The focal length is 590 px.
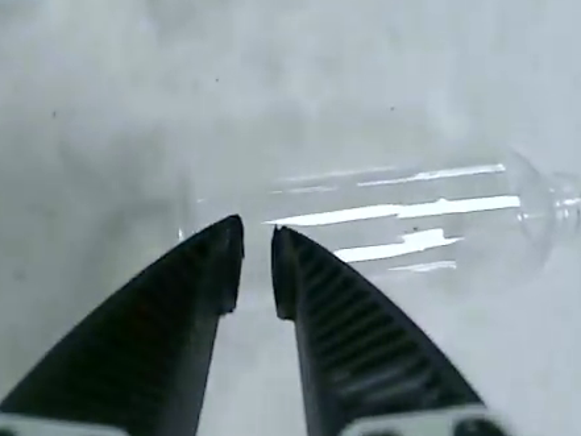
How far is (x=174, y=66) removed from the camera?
171 mm

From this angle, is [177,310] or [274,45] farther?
[274,45]

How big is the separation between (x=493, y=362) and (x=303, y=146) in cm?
9.3

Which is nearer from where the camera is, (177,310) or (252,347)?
(177,310)

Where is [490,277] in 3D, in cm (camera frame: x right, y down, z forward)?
(6.5, 1.9, 19.6)

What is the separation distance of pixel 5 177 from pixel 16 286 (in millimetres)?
30

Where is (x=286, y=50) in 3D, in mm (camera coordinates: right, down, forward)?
(-1, -51, 177)

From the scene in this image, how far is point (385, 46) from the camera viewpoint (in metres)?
0.185

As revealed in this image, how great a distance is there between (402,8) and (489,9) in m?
0.031

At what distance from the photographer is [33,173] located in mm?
163

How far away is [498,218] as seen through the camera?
19.7cm

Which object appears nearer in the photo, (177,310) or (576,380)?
(177,310)

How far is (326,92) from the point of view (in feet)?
0.593

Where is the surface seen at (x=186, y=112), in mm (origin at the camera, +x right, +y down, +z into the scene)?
(-31, -31, 172)

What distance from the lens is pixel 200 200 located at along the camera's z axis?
17.4 cm

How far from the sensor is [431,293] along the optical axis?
0.627 feet

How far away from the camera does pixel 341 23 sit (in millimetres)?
181

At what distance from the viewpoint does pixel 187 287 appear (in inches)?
4.61

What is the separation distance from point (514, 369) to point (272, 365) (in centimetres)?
8.1

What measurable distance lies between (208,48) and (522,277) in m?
0.124

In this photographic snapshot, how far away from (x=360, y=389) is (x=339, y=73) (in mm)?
114
